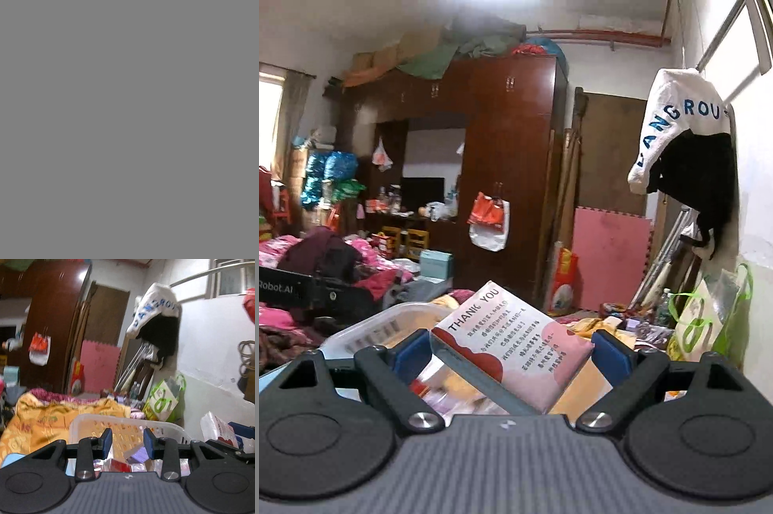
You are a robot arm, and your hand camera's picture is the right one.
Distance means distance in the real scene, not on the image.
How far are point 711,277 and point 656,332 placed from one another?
0.448 meters

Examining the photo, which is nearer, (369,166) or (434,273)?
(434,273)

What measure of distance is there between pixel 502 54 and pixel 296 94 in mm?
2648

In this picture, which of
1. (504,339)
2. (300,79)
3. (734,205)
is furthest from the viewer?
(300,79)

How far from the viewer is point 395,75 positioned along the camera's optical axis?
2.584 metres

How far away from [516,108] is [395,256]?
179.1 cm

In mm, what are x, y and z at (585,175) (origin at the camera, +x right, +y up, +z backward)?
(660, 782, -2688)

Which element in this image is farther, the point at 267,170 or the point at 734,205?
the point at 267,170

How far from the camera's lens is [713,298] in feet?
2.504

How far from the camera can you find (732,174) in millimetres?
948

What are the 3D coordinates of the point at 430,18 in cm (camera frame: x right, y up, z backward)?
(-92.9, 264.1, -235.5)

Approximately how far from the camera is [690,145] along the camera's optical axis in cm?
97.9

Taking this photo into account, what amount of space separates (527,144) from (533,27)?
4.920ft

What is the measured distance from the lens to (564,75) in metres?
2.467

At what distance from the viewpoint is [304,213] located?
8.920 ft

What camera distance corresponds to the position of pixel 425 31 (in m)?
2.417

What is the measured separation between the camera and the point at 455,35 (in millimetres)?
2370

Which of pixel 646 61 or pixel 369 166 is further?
pixel 369 166

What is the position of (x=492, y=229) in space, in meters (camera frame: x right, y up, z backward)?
(-0.192, 0.232, -2.452)

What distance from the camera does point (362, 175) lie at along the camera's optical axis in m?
2.907

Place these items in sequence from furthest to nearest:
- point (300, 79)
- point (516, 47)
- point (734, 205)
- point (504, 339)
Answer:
point (300, 79) > point (516, 47) > point (734, 205) > point (504, 339)

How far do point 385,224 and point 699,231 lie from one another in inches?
110.09

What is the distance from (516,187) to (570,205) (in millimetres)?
560
